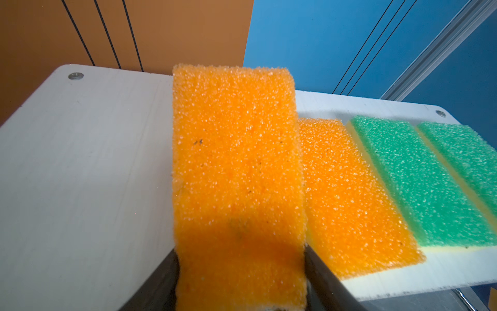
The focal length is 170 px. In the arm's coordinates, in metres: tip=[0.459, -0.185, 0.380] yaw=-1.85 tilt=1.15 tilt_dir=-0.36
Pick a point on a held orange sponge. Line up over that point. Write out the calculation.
Held orange sponge: at (236, 161)
Going straight down, the gripper lands at: (240, 253)
Error right in the image ≈ -0.009 m
Error up in the image ≈ 0.028 m
Image right, in the arm's axes = (cos(yaw), sin(yaw)) = (cos(-1.85), sin(-1.85)) = (-0.276, -0.961)
Image up, in the arm's axes = (-sin(yaw), cos(yaw)) = (0.961, -0.276)
Move = error right · image right + error up · image up = -0.009 · (-0.276, -0.961) + 0.028 · (0.961, -0.276) = (0.029, 0.001) m
Target = tip + move = (0.459, -0.185) + (0.029, 0.001) = (0.488, -0.184) m
Length of the move = √(0.029² + 0.001²) = 0.029 m
Lined up to begin with (within 0.02 m)? 0.029 ≥ 0.02, so no
